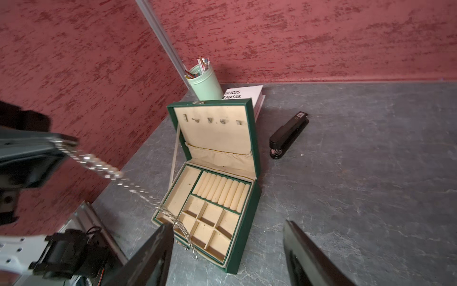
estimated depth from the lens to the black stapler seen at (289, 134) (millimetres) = 434
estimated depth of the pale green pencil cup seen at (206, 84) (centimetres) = 59.7
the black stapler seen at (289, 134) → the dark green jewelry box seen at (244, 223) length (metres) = 0.243
